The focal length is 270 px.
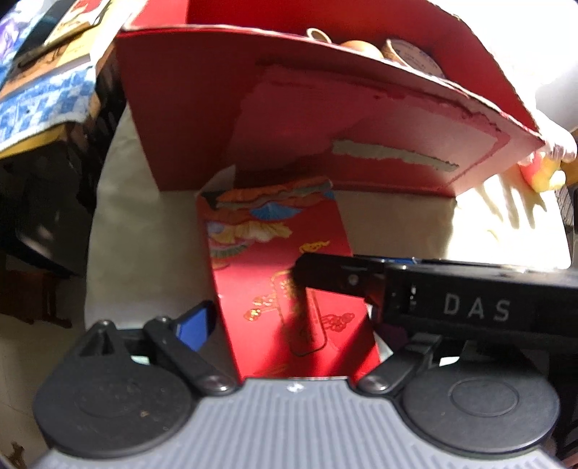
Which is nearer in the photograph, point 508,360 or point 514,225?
point 508,360

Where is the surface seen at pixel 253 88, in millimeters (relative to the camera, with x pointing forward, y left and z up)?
(100, 19, 64)

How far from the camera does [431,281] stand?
0.242 ft

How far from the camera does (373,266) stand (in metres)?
0.111

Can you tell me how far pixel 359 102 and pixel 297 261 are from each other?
88 millimetres

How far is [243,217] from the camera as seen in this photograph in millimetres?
148

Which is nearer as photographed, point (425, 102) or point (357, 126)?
point (425, 102)

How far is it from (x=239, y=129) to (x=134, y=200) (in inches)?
4.16

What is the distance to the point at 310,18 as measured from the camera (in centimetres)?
21.3

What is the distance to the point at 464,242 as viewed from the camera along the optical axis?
0.250 m

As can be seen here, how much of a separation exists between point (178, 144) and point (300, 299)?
108 millimetres

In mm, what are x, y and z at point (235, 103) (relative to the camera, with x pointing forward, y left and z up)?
(108, 28, 61)

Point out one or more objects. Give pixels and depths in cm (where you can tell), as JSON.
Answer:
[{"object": "big red cardboard box", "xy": [325, 119], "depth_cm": 12.6}, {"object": "blue checked cloth", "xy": [39, 105]}, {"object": "tape roll", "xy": [415, 54], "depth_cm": 25.5}, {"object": "small red gift box", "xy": [285, 274], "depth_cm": 14.5}]

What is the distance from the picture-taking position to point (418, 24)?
21.6 centimetres

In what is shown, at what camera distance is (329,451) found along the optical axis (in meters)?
0.039

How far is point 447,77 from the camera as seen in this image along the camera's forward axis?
9.55 inches

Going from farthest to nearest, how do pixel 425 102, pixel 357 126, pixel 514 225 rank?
pixel 514 225 → pixel 357 126 → pixel 425 102

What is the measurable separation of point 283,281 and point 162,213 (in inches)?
4.06
